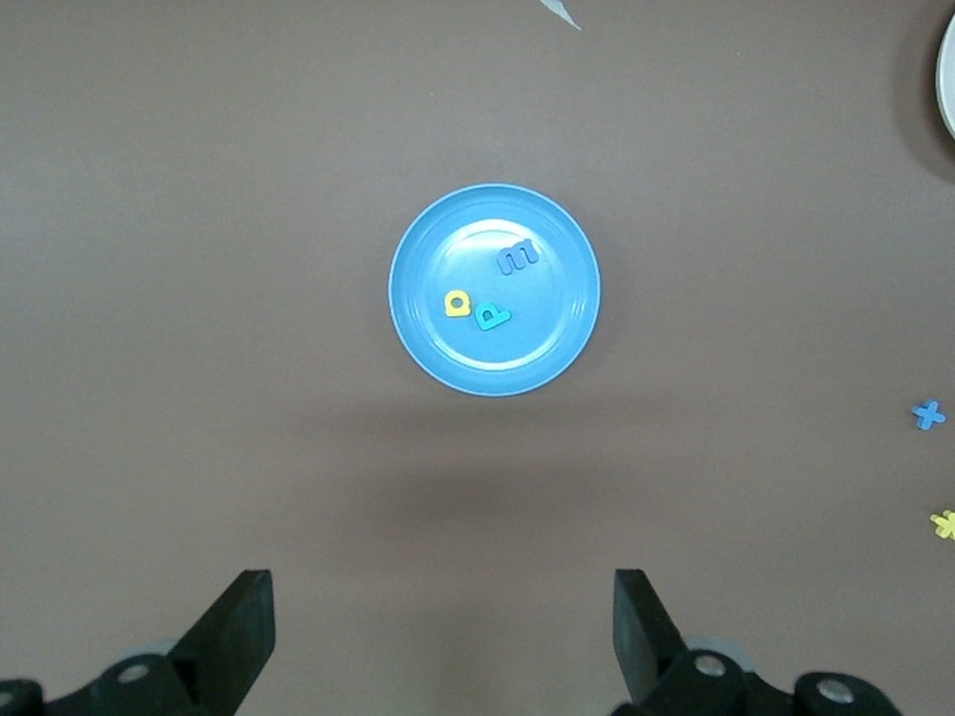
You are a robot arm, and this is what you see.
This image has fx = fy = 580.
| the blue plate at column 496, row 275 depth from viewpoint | 56 centimetres |
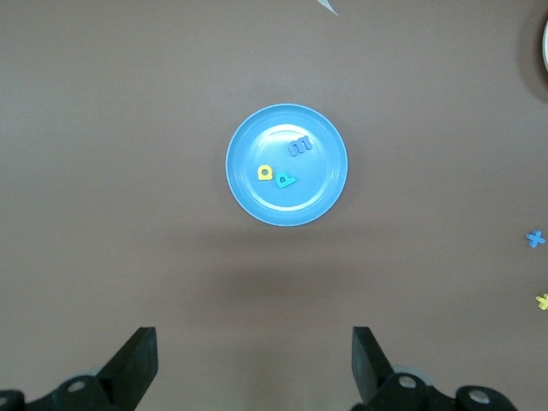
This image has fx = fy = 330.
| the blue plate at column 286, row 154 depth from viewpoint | 55 centimetres |
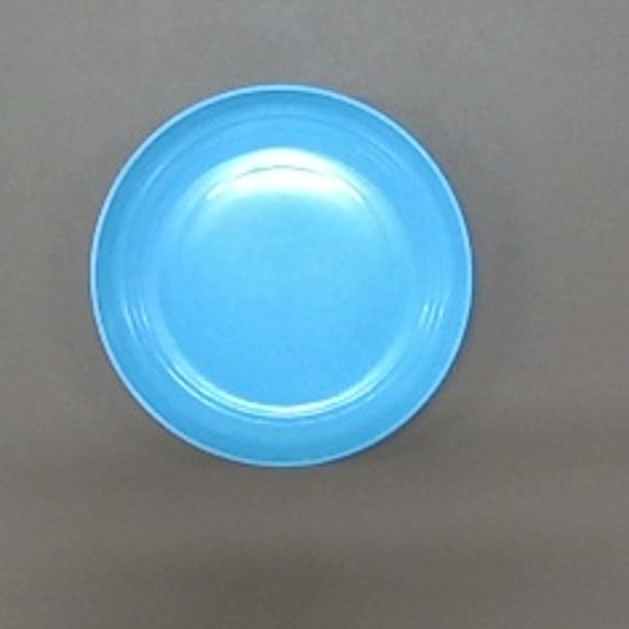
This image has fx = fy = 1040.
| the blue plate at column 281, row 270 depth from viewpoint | 55 centimetres |
